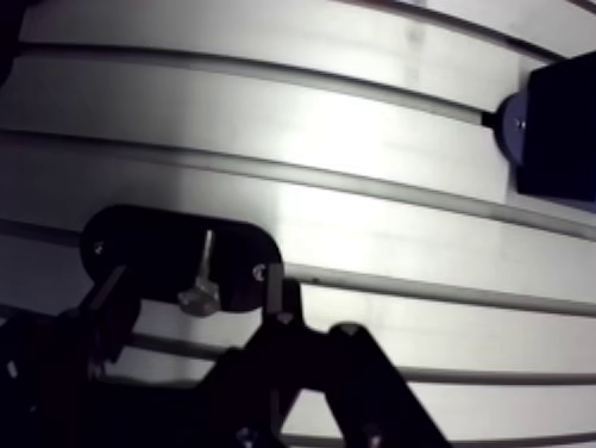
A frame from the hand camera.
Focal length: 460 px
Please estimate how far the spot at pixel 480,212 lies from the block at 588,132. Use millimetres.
84
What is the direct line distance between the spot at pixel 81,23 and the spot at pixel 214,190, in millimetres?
119
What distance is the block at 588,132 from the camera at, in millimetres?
179
